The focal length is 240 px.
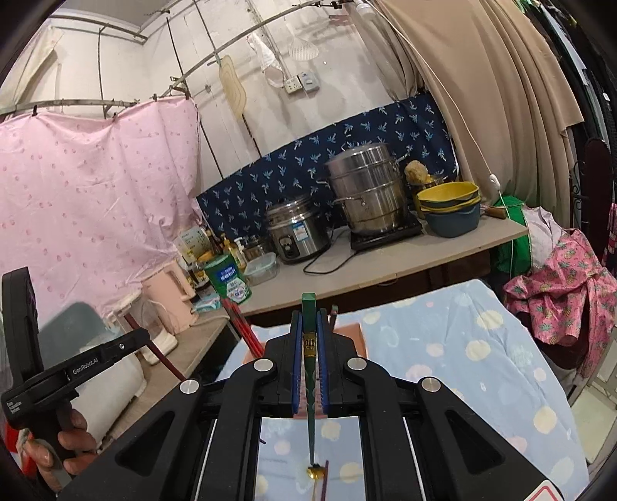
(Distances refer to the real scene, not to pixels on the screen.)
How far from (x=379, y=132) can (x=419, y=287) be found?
754 mm

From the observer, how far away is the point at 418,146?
958 mm

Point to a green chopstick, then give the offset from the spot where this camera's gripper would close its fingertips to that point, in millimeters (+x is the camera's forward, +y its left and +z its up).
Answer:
[309, 308], offset (-14, 2, 12)

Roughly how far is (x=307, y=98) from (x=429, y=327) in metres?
1.242

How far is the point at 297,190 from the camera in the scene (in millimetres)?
1212

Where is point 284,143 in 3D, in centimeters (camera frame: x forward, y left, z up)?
(121.8, 14.5, 64.6)

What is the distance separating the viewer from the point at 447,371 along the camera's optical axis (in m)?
0.328

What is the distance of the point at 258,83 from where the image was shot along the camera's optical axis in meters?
1.086

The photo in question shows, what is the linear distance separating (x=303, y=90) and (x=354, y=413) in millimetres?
1409

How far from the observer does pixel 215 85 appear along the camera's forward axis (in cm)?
110.5

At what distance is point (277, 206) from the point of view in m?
1.006

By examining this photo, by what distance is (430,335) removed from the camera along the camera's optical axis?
425 millimetres

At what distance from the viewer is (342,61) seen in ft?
3.195

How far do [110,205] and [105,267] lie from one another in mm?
273

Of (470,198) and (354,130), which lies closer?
(470,198)

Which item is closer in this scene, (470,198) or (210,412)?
(210,412)

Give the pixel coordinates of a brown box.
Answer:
(349,335)

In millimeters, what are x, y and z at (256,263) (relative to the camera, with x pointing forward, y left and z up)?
(1070, 243, -18)

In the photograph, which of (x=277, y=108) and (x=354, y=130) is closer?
(x=354, y=130)
